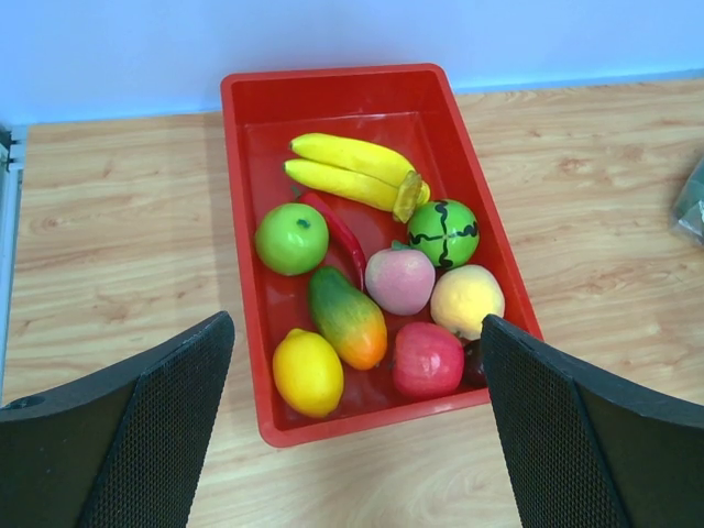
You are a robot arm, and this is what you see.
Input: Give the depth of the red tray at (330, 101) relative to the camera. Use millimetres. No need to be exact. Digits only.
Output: 583
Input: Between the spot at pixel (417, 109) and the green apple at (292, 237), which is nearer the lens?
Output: green apple at (292, 237)
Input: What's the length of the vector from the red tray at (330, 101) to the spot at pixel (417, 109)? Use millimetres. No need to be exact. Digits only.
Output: 130
